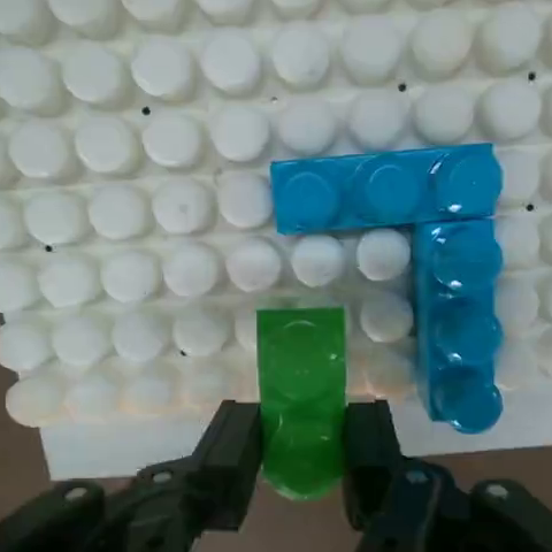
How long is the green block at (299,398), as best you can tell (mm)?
Estimated 56 mm.
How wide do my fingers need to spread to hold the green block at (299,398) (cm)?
The green block at (299,398): about 2.6 cm.
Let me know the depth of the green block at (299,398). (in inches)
About 5.1 in.
